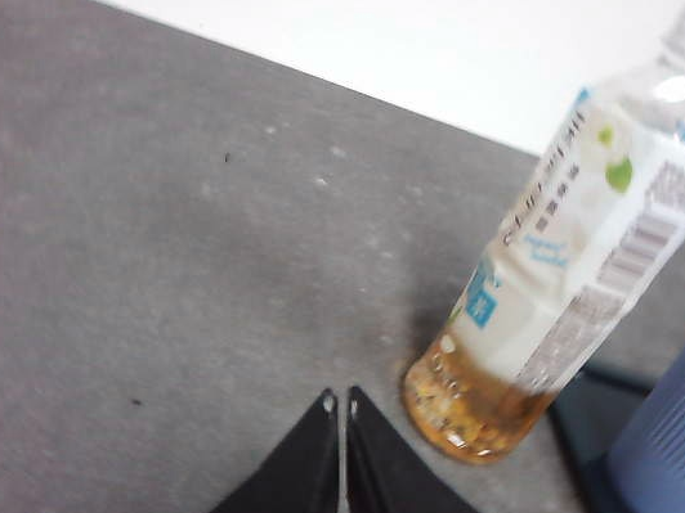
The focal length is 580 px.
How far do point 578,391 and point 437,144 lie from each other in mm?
367

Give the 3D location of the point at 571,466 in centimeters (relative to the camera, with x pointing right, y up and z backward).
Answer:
(12.6, -11.6, -32.2)

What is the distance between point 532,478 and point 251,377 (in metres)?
0.154

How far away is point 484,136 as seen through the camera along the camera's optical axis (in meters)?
0.751

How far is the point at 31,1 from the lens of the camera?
0.575 meters

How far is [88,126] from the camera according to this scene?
1.388ft

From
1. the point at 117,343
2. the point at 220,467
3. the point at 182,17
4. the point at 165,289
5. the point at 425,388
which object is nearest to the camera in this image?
the point at 220,467

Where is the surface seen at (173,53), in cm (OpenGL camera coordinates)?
(-17.3, 20.8, -60.4)

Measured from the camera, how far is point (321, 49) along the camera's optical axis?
68.0 cm

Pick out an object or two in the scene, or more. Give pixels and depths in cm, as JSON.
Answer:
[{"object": "amber bottle", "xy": [564, 247], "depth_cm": 23.2}]

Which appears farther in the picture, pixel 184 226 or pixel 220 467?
pixel 184 226

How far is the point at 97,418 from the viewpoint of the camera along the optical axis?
242 mm

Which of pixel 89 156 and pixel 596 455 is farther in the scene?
pixel 89 156

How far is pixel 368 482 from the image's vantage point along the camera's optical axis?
3.38 inches

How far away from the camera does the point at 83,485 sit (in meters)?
0.218

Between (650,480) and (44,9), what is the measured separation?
2.066 ft

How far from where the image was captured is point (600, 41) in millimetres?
685

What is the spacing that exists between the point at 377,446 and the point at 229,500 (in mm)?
25
